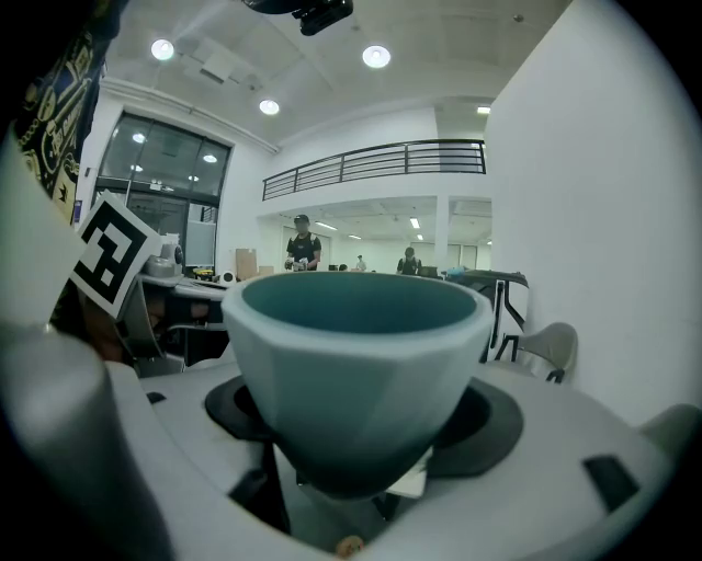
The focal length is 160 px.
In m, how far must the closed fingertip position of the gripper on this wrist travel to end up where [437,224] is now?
3.067

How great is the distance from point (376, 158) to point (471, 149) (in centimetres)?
195.3

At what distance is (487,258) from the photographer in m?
5.246

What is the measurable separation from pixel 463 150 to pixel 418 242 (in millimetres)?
4038

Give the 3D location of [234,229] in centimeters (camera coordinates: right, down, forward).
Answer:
(-377.5, -143.2, 437.4)

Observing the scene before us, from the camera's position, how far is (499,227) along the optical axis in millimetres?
1924

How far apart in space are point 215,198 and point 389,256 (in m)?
6.214

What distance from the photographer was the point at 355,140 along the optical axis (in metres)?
3.437

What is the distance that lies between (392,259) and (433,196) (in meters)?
3.630

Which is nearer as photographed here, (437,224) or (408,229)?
(437,224)

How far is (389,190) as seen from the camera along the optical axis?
2.994 meters

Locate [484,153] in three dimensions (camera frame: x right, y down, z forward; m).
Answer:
(2.431, -2.319, 2.253)

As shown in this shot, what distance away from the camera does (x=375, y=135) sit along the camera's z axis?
3214 millimetres

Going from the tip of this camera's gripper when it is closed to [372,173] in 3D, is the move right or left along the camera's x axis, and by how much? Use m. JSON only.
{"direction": "right", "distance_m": 0.358}

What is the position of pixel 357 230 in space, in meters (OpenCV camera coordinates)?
(0.030, -1.656, 5.960)

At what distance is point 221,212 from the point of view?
390.7cm

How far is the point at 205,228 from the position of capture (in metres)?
3.763

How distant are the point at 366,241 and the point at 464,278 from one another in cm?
545.9

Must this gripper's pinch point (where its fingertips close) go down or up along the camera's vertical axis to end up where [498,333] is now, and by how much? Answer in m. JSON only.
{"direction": "down", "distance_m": 0.417}

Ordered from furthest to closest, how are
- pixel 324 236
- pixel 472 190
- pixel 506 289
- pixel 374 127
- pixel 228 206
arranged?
pixel 324 236, pixel 228 206, pixel 374 127, pixel 472 190, pixel 506 289

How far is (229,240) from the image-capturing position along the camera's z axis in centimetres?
430.1

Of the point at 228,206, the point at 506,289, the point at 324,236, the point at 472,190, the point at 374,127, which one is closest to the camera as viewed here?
the point at 506,289

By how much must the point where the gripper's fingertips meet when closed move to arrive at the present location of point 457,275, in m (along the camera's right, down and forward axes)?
(0.871, -0.054, 1.179)

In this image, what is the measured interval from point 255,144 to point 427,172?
559.0 centimetres

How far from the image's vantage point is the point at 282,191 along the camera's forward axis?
4.554 m

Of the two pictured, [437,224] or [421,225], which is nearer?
[437,224]

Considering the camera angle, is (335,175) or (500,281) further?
(335,175)
